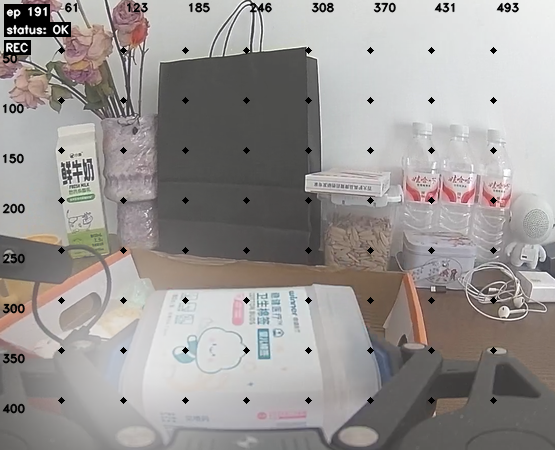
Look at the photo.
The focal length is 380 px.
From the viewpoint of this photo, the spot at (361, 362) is 102 mm away.
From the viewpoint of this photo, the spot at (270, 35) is 595 mm away.
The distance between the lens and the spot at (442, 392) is 85 mm.
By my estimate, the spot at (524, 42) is 484 mm from the camera.
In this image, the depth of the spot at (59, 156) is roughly 551 mm.
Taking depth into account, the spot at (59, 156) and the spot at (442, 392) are 638 mm apart.
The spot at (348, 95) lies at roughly 590 mm from the camera.
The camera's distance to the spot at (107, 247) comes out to 618 mm.
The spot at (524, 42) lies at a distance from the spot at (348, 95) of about 335 mm.
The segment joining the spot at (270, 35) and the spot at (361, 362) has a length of 615 mm.
